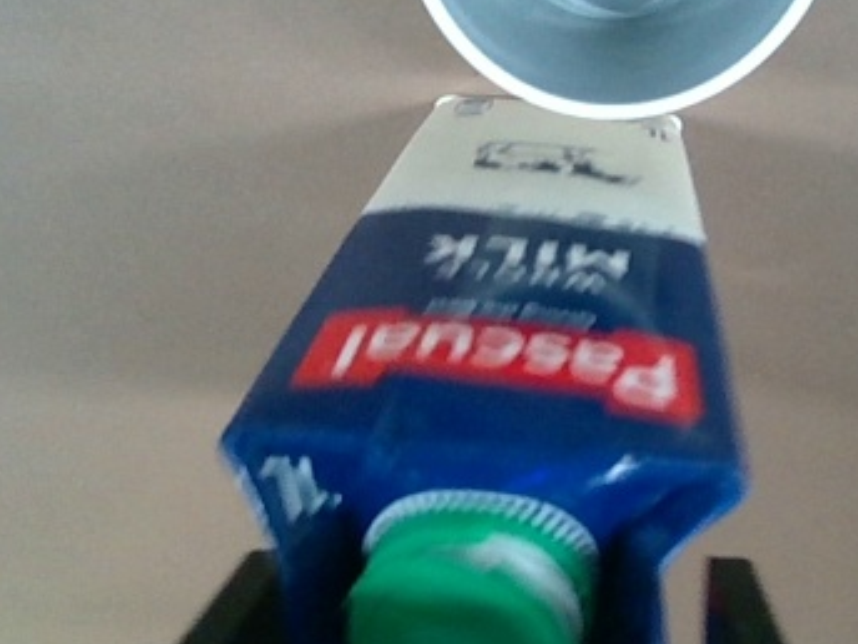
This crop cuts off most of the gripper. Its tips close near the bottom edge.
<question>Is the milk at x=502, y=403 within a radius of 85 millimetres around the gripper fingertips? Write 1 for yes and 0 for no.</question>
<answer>1</answer>
